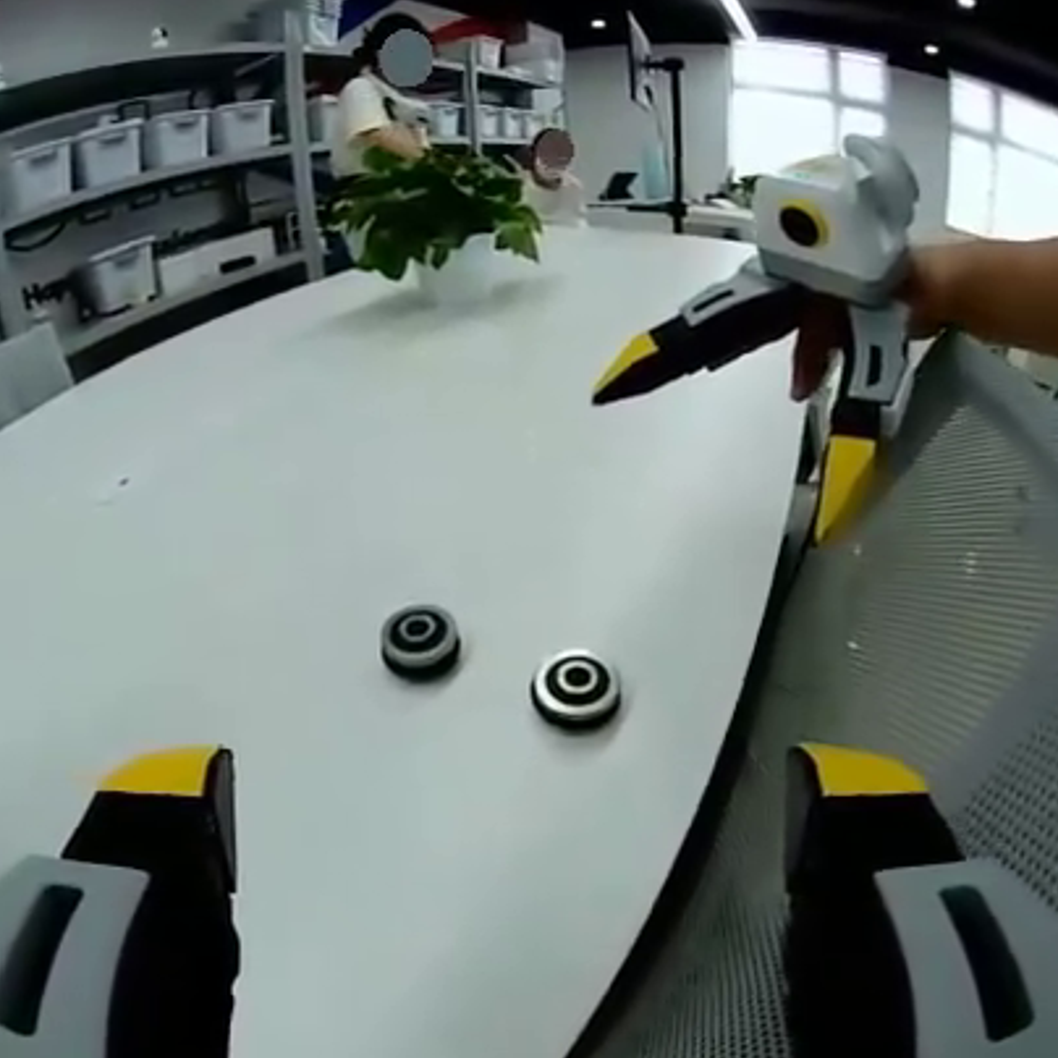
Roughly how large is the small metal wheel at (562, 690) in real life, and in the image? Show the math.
Physical size ~ 4.1 cm
Edges: (532, 690), (619, 690)
Size in the image = 619 - 532 = 87 px
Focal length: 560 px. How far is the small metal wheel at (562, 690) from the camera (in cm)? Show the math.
Depth = focal length * physical size / size in the image = 560 * 4.1 / 87 = 26.4 cm
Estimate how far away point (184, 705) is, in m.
0.257
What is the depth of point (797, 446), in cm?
47.9
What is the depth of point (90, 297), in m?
1.601
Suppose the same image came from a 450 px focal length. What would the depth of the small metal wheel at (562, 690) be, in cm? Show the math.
Depth = focal length * physical size / size in the image = 450 * 4.1 / 87 = 21.2 cm
